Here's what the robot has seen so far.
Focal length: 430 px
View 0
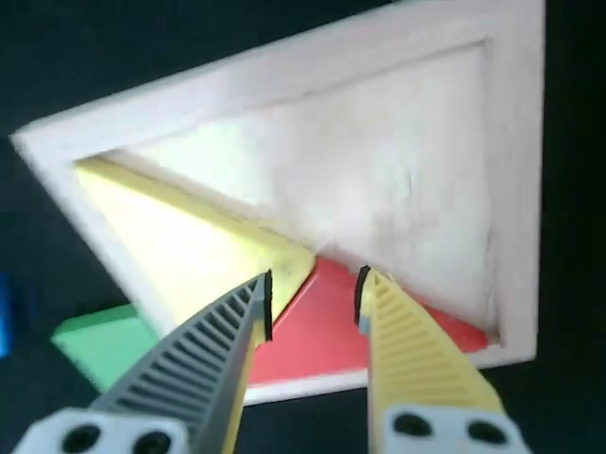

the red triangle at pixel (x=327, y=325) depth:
15.0cm
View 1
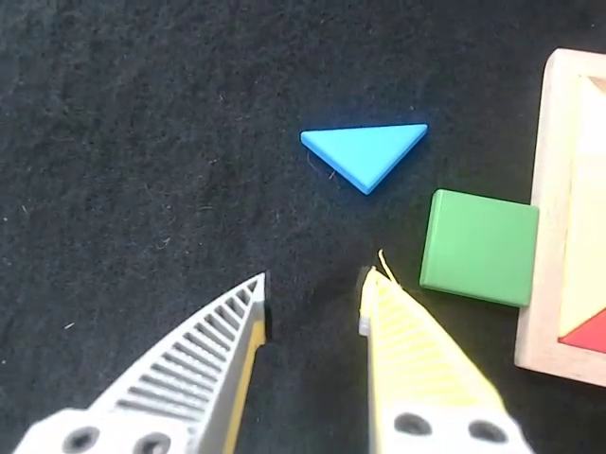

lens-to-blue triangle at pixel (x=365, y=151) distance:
16.2cm
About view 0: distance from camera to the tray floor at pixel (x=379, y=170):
11.3cm
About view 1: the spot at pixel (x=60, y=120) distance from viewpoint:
18.5cm
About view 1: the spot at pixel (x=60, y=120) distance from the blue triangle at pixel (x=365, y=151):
13.0cm
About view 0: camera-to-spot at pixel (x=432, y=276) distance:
13.6cm
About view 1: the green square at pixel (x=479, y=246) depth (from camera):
14.8cm
